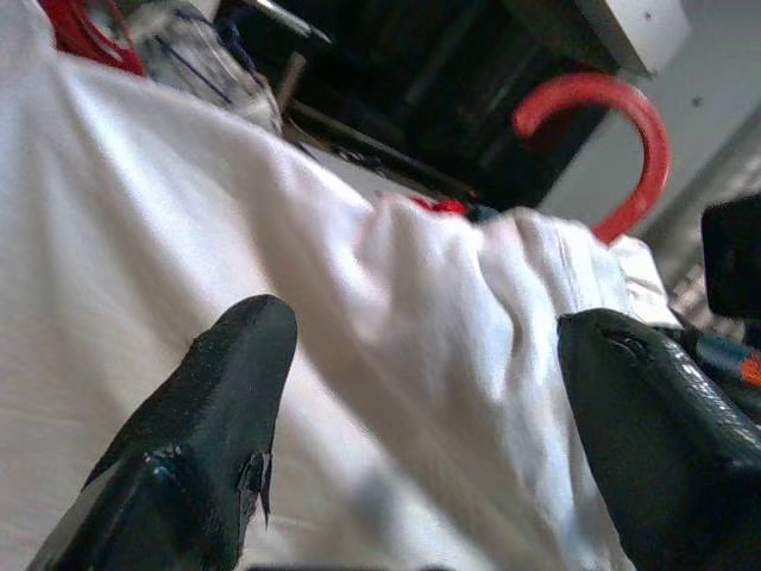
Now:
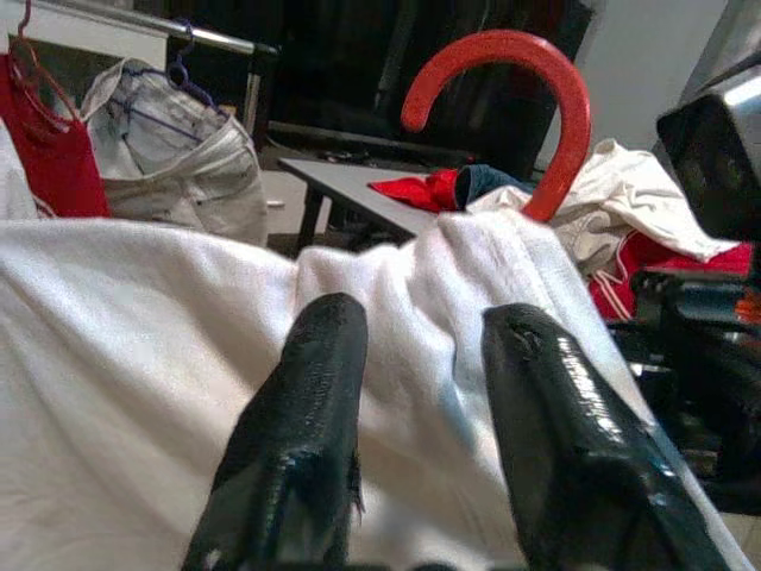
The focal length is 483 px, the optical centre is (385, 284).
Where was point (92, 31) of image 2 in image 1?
out of view
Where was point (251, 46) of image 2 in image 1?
[306, 27]
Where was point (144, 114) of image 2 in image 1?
[181, 58]
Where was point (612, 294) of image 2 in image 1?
hidden
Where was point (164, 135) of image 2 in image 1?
[195, 84]
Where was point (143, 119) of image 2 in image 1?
[178, 62]
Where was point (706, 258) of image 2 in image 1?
hidden
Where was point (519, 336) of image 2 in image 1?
on the gripper
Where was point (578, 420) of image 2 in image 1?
on the gripper
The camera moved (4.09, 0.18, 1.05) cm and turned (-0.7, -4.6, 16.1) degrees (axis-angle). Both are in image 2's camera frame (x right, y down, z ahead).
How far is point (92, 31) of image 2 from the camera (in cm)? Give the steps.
Match in image 1: out of view, so can't triangulate
Depth ≈ 100.0 cm
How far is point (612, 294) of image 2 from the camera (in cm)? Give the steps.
Match in image 1: hidden, so can't triangulate
Depth ≈ 62.7 cm
